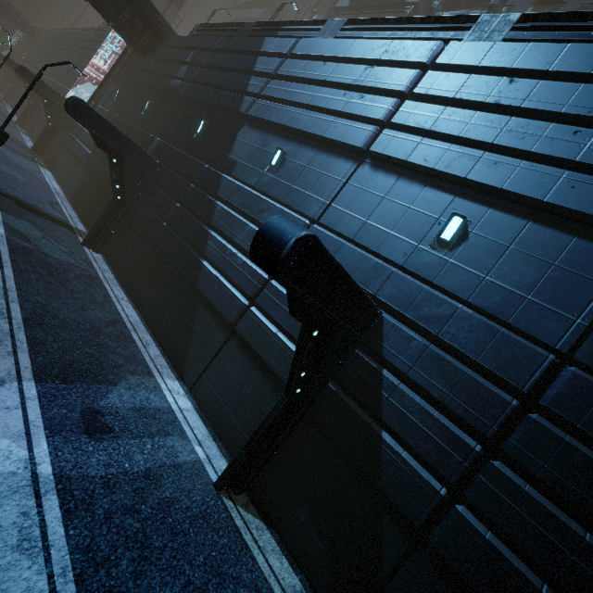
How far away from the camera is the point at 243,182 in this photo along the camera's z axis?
35.0 ft

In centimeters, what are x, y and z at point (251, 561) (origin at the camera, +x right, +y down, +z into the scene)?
(-79, 463, 519)

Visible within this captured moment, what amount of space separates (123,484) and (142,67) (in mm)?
23776

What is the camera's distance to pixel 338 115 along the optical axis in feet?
29.7

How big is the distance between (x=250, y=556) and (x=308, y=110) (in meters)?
11.6

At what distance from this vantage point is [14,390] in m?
5.04

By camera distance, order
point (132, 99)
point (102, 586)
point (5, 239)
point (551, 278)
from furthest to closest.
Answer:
point (132, 99) → point (5, 239) → point (551, 278) → point (102, 586)

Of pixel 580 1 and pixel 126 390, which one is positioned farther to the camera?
pixel 580 1

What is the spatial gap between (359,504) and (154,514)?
356cm

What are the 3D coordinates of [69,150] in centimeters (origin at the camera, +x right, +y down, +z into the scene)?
(-1627, -1048, 2130)

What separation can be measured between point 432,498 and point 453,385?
1859 mm

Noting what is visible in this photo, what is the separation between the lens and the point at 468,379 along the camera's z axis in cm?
519

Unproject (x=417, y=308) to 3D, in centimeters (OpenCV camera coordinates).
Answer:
(244, 23, 599)

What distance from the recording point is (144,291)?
11.1 metres

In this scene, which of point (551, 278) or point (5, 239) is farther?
point (5, 239)

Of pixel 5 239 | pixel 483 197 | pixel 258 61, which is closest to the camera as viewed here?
pixel 483 197

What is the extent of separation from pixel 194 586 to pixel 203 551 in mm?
522

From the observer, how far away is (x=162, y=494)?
17.0 ft

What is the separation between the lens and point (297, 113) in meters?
9.87

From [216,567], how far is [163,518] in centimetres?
113

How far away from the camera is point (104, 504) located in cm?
441

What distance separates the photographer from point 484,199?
20.6ft
